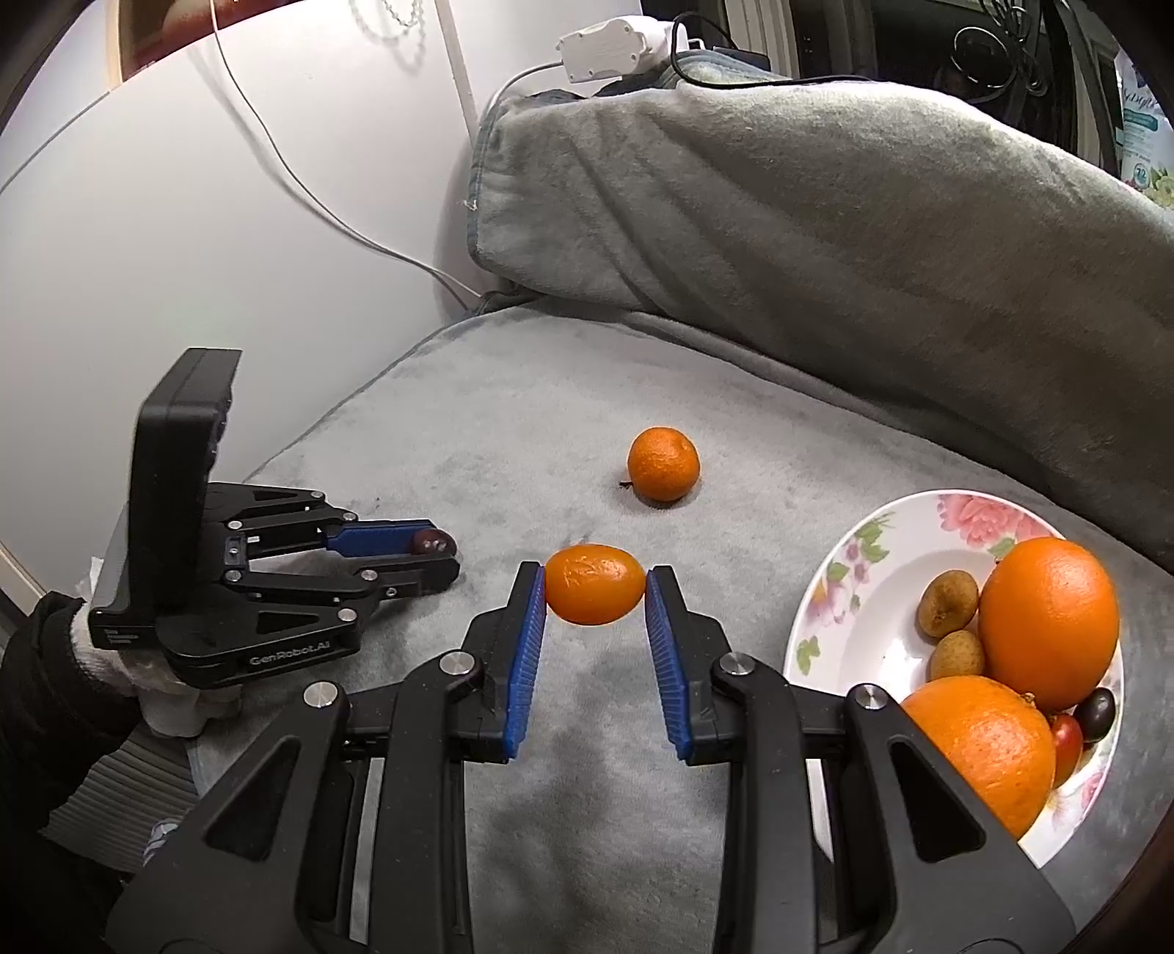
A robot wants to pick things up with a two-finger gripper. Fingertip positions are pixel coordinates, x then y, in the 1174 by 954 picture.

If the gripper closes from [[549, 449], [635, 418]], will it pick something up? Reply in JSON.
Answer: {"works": false, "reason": "misses"}

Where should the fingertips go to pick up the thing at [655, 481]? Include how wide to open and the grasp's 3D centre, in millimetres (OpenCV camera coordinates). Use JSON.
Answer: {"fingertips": [[615, 492], [705, 454]], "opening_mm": 54, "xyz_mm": [37, 5, 235]}

